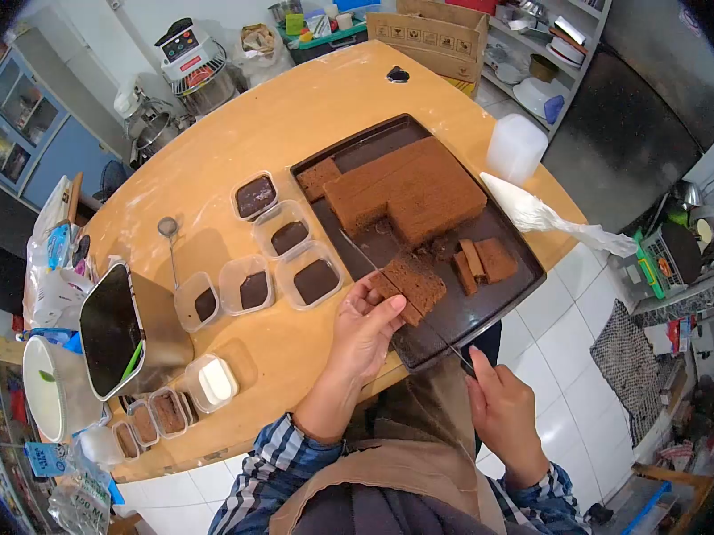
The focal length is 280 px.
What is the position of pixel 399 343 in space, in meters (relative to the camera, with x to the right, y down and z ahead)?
(0.054, 0.095, 0.334)

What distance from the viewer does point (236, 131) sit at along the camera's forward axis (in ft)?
1.638

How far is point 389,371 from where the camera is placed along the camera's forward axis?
333 millimetres

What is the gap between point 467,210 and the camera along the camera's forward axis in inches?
13.13

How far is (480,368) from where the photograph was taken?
0.255m

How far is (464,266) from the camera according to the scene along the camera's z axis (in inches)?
13.53

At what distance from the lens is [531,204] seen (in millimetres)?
316

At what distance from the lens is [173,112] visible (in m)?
1.304

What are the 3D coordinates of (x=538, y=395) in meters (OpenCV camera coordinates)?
(0.765, 0.537, 0.877)

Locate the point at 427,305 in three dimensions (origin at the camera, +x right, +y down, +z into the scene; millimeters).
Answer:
(69, 37, 262)

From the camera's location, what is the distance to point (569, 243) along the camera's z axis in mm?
340

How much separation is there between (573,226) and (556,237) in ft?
0.167

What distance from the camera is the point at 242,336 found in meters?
0.373

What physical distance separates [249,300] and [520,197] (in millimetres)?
423

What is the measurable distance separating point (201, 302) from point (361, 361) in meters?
0.289
